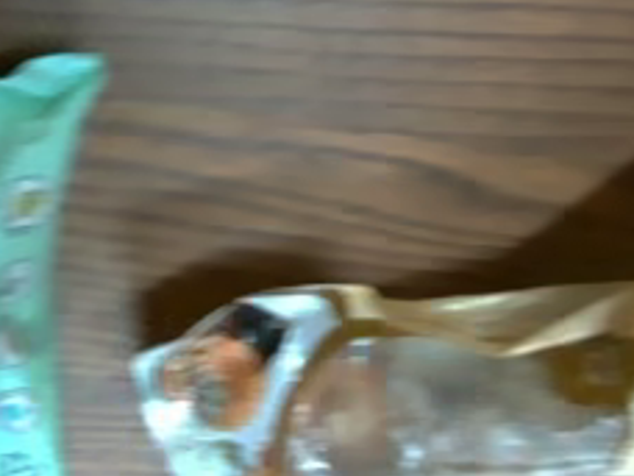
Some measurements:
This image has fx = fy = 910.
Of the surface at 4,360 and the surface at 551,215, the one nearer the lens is the surface at 4,360.
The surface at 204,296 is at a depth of 24 centimeters.
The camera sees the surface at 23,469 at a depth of 21 centimeters.
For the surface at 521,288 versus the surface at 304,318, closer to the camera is the surface at 304,318.
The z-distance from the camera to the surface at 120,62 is 21 centimeters.
